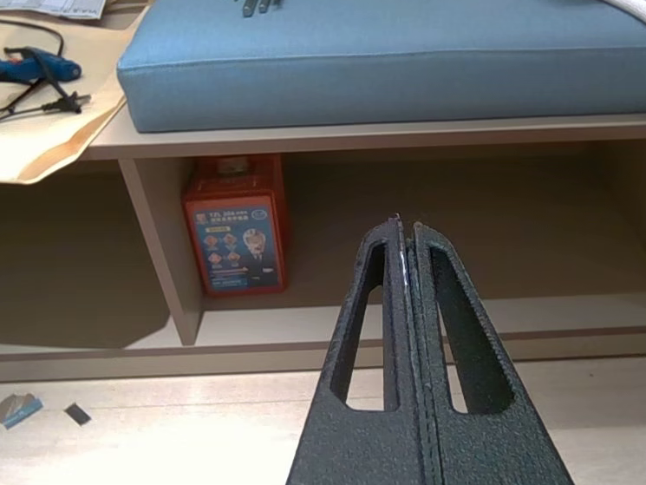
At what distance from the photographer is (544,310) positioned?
0.879 metres

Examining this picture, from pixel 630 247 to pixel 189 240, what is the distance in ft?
2.476

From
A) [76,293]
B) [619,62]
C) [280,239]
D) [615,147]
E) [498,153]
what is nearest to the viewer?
[619,62]

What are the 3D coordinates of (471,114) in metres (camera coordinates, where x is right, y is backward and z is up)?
(0.172, -0.648, 0.148)

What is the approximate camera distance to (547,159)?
118.4 cm

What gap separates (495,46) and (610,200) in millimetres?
607

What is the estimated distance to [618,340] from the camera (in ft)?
2.810

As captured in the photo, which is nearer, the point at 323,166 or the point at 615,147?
the point at 615,147

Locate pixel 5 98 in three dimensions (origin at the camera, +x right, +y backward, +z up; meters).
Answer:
(-0.394, -0.731, 0.179)

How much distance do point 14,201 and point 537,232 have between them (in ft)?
3.380

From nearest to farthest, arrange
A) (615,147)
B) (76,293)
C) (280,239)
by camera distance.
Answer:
(280,239)
(76,293)
(615,147)

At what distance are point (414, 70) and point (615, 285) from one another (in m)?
0.545

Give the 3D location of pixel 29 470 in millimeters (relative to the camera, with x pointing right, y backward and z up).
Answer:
(-416, -811, -326)

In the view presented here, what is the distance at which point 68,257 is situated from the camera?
3.424 feet

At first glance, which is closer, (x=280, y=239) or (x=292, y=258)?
(x=280, y=239)

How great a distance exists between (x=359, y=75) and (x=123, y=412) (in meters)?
0.617

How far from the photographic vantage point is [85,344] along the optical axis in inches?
35.04

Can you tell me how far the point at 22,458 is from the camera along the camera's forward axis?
0.827m

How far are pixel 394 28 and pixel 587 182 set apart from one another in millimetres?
676

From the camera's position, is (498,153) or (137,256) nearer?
(137,256)

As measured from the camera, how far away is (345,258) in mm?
994

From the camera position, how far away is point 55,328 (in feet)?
3.013

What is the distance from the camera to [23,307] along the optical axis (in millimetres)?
956
